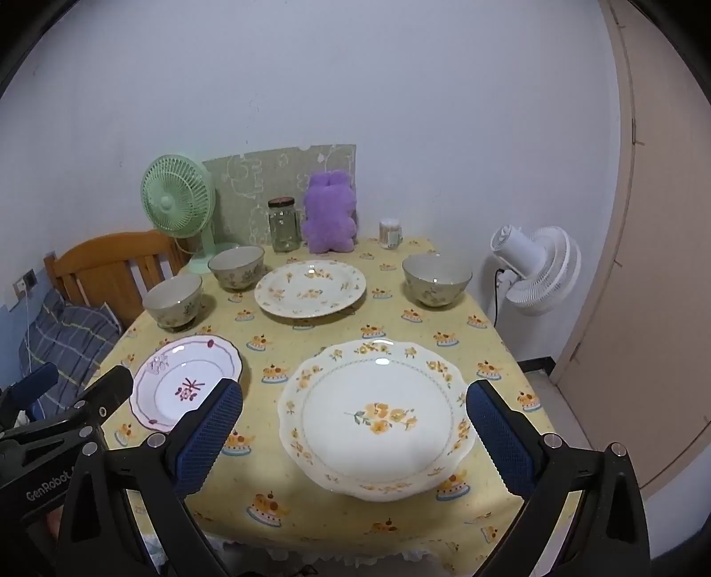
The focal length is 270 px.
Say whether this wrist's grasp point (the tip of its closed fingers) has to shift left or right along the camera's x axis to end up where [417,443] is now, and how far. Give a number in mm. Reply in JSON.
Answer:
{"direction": "right", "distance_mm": 67}

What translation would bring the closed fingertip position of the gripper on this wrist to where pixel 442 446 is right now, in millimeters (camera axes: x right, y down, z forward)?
(90, 110, 116)

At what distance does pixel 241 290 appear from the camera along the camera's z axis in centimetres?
55.4

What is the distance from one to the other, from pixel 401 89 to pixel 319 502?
86.1 centimetres

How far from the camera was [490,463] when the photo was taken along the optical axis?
231mm

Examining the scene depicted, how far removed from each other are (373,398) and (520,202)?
2.667ft

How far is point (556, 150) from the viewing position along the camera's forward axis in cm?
62.9

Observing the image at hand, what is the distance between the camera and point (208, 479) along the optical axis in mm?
217

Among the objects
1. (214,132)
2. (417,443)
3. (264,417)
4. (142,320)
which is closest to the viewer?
(417,443)

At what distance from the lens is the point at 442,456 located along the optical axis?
0.757ft

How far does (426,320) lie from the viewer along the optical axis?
45.3 centimetres

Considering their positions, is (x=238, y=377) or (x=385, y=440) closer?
(x=385, y=440)

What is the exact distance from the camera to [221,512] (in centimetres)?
18.7

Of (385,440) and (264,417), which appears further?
(264,417)

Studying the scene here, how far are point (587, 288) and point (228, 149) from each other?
151.4cm

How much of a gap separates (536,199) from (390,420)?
2.880 ft

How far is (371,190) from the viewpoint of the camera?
723mm

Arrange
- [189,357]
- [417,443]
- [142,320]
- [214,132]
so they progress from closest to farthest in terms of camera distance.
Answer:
[417,443] < [189,357] < [142,320] < [214,132]

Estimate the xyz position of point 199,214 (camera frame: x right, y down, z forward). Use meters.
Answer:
(-0.351, -0.206, 0.530)

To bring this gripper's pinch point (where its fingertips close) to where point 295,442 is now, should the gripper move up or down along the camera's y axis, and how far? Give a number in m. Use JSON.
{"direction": "down", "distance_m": 0.100}

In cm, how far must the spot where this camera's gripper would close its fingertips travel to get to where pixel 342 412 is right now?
18.9

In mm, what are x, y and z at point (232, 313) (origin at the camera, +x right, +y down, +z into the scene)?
(-227, 17, 478)

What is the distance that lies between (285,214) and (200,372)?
1.508ft

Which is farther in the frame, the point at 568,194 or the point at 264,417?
the point at 568,194

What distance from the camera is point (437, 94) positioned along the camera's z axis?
0.568 metres

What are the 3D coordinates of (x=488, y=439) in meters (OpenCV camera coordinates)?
(0.049, 0.049, 0.082)

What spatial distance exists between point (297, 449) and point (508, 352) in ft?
1.092
